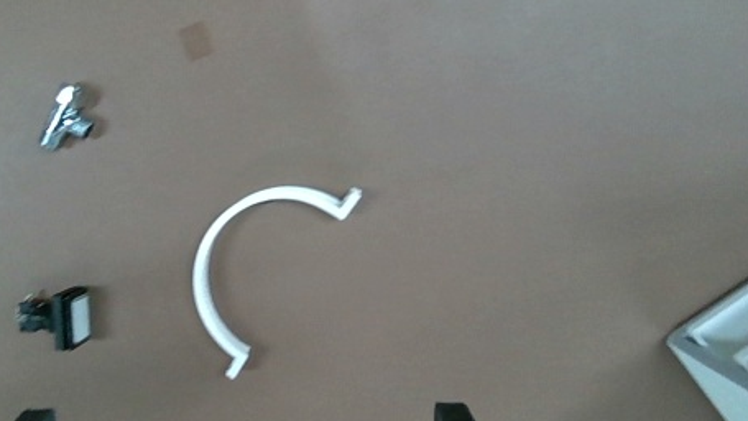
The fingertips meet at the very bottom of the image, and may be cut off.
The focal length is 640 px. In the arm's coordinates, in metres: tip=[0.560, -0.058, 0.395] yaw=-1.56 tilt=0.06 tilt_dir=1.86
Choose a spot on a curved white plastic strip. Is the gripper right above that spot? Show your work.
Curved white plastic strip: pixel (329, 204)
Spot straight below the gripper: (303, 201)
Error right in the image: about 0.023 m
Error up in the image: about 0.000 m
Image right, in the arm's axes = (cos(yaw), sin(yaw)) = (cos(-1.56), sin(-1.56)) = (0.011, -1.000)
Image up, in the arm's axes = (-sin(yaw), cos(yaw)) = (1.000, 0.011)
Move = error right * image right + error up * image up = 0.023 * (0.011, -1.000) + 0.000 * (1.000, 0.011) = (0.000, -0.023) m
Target = tip + move = (0.560, -0.058) + (0.000, -0.023) = (0.560, -0.081) m
Distance to move = sqrt(0.000^2 + (-0.023)^2) = 0.023 m
Lined up (within 0.02 m)? 0.023 >= 0.02, so no
